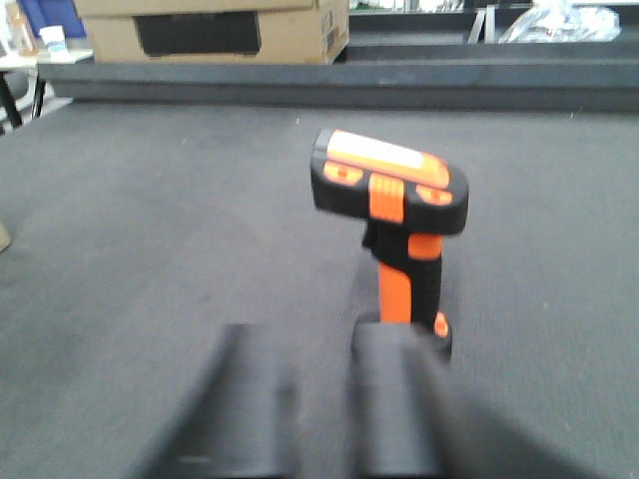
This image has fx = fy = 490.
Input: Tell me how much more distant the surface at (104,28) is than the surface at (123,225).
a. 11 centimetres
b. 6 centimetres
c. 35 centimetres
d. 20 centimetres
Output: c
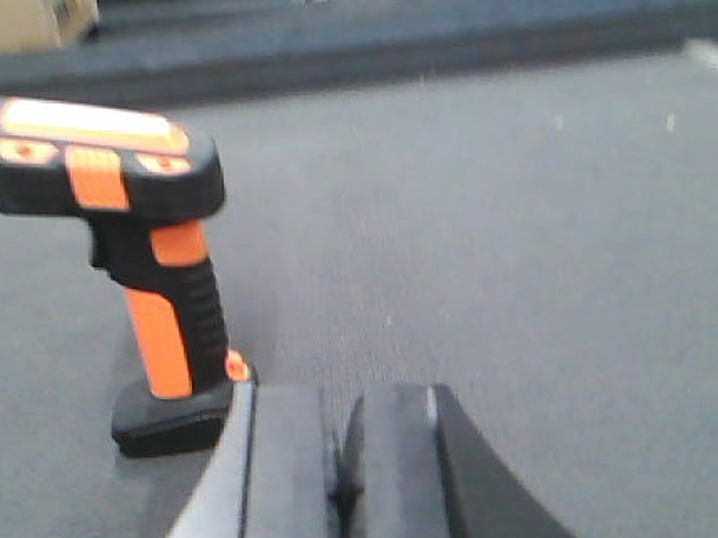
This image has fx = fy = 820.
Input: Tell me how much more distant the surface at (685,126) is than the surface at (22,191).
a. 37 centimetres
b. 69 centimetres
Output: a
